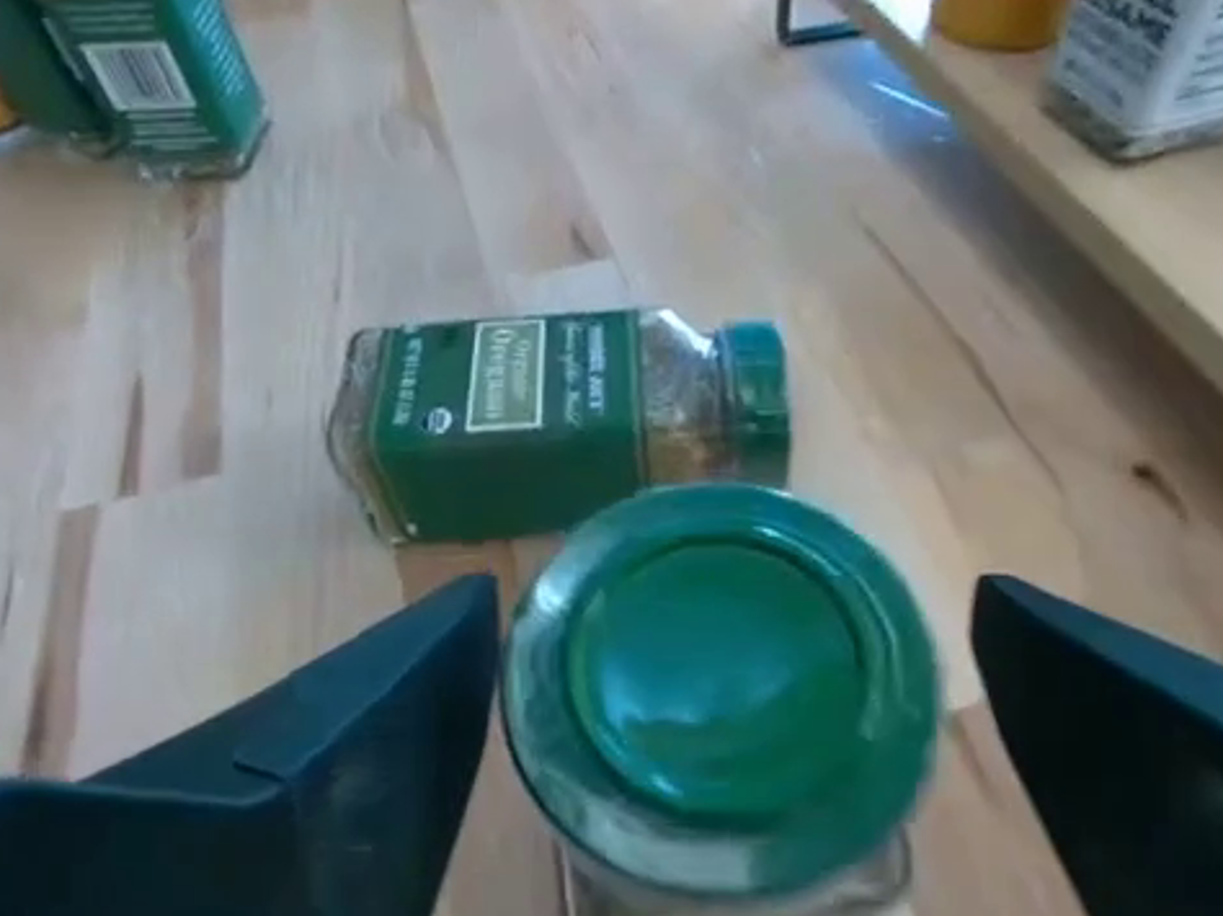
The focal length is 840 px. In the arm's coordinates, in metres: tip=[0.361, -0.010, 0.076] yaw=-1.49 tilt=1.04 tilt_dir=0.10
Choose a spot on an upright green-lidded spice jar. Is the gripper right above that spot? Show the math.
Upright green-lidded spice jar: pixel (721, 674)
Where the gripper would land: (744, 608)
Error right in the image ≈ -0.004 m
Error up in the image ≈ -0.018 m
Image right, in the arm's axes = (cos(yaw), sin(yaw)) = (cos(-1.49), sin(-1.49)) = (0.081, -0.997)
Image up, in the arm's axes = (-sin(yaw), cos(yaw)) = (0.997, 0.081)
Move = error right · image right + error up · image up = -0.004 · (0.081, -0.997) + (-0.018) · (0.997, 0.081) = (-0.018, 0.003) m
New position = tip + move = (0.361, -0.010) + (-0.018, 0.003) = (0.343, -0.007) m
Distance to move = √((-0.018)² + 0.003²) = 0.018 m
Lined up (within 0.02 m)? 0.018 < 0.02, so yes
